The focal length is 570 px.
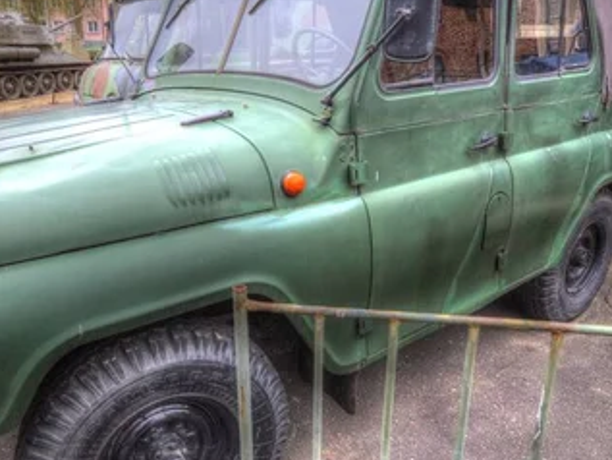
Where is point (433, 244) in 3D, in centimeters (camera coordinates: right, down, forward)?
(53, 6, 244)

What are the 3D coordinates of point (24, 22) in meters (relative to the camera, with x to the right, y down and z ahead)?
(-9.89, -7.26, 19.31)

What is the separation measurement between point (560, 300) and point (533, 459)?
223cm

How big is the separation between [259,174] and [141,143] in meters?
0.41

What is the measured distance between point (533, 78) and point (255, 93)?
137 cm

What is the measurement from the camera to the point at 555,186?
9.79 ft

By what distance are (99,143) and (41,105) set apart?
1528 cm

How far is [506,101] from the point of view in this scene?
8.84 ft

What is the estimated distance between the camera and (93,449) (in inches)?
67.8

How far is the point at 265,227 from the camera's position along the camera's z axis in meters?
1.94

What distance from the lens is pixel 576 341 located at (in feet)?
11.8

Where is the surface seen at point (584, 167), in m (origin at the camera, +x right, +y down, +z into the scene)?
(1.47, -0.33, 3.15)

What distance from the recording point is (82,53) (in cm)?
3173

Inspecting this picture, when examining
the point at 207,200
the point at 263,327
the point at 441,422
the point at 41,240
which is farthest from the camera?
the point at 441,422

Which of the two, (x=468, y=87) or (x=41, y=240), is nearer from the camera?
(x=41, y=240)

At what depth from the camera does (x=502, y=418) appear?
2.84m

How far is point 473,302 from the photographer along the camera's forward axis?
280 cm

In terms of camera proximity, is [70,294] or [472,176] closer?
[70,294]

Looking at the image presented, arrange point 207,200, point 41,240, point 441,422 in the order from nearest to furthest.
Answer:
1. point 41,240
2. point 207,200
3. point 441,422

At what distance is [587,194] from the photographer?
10.7 feet

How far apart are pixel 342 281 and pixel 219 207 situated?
58cm

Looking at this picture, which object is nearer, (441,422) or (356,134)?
(356,134)

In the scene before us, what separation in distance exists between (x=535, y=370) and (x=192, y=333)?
222cm
